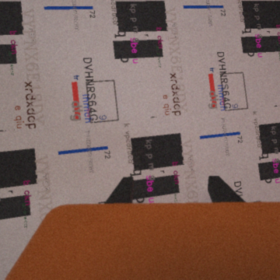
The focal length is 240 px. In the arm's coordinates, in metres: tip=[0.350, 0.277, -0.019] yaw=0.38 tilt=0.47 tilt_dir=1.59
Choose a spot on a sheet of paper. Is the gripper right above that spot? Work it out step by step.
Sheet of paper: pixel (127, 111)
Spot straight below the gripper: (162, 179)
Offset right in the image ≈ -0.025 m
Offset up in the image ≈ 0.050 m
Image right, in the arm's axes = (cos(yaw), sin(yaw)) = (cos(0.38), sin(0.38)) = (0.929, 0.371)
Image up, in the arm's axes = (-sin(yaw), cos(yaw)) = (-0.371, 0.929)
Move = offset right × image right + offset up × image up = -0.025 × (0.929, 0.371) + 0.050 × (-0.371, 0.929) = (-0.042, 0.037) m
Target = tip + move = (0.350, 0.277) + (-0.042, 0.037) = (0.308, 0.314) m
Distance to move = √((-0.042)² + 0.037²) = 0.056 m
Lined up (within 0.02 m)? 0.056 ≥ 0.02, so no
